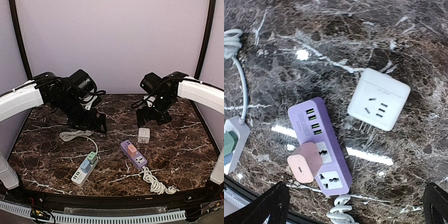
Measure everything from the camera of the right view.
Compared with the jaws, the purple power strip seen at (328, 140) is off to the left.
From the fingertips, the distance to the pink charger seen at (305, 162) comes to 111 millimetres.
Viewed through the wrist-mounted camera, the white cube plug seen at (378, 99) is displaced vertically from the gripper's boresight by 26 millimetres up.
Along the tool axis, the white cube plug seen at (378, 99) sits beyond the tool tip by 99 millimetres.
The off-center distance of the white cube plug seen at (378, 99) from the gripper centerline is 23 millimetres to the right.
The purple power strip seen at (328, 140) is at a depth of 219 millimetres.
